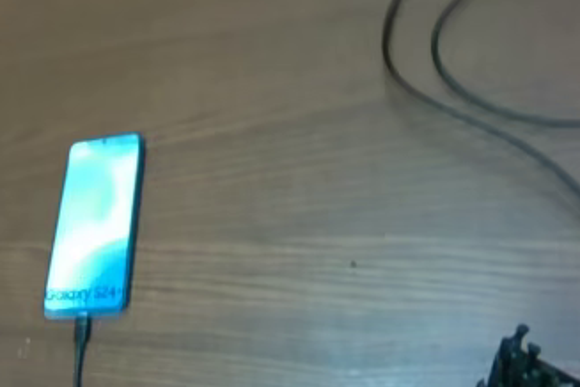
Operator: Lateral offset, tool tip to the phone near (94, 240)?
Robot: 98 millimetres to the left
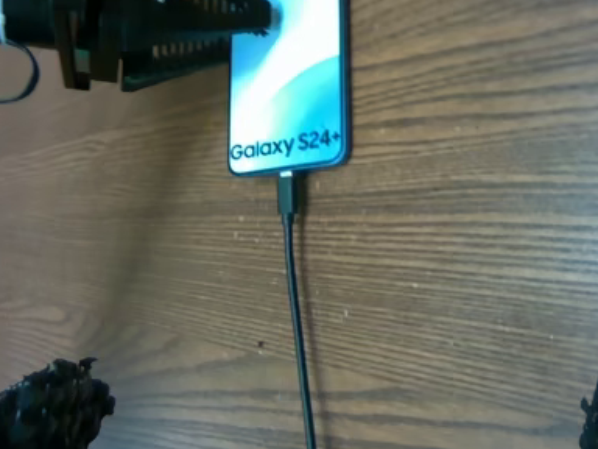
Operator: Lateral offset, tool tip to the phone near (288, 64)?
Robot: 35 millimetres to the left
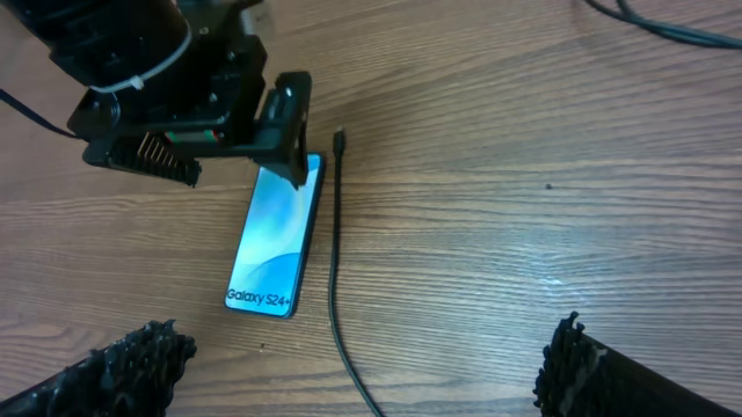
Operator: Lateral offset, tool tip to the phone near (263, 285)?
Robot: 95 millimetres to the left
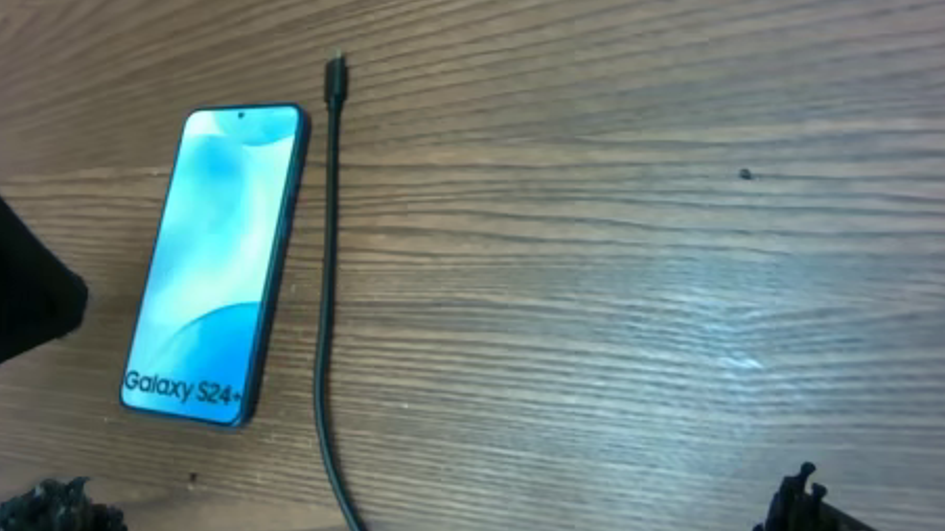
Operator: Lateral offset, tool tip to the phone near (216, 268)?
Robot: 106 millimetres to the left
